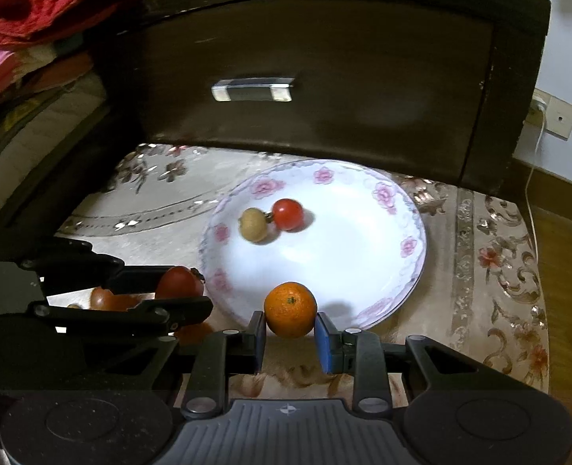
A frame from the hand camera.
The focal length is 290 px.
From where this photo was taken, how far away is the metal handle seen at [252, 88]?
27.2 centimeters.
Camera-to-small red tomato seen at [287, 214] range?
25.2 centimeters.
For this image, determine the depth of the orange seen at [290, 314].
13.3 centimeters.
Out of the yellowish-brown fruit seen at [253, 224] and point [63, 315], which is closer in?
Point [63, 315].
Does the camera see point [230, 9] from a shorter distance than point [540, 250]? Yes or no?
Yes.
